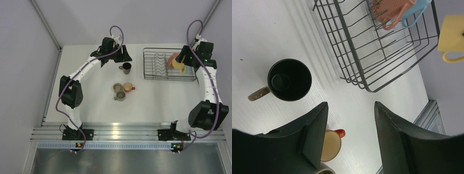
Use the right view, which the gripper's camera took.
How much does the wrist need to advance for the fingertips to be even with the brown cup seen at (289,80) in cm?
Approximately 12.0 centimetres.
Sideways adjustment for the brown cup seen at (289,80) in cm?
Left: 12.9 centimetres.
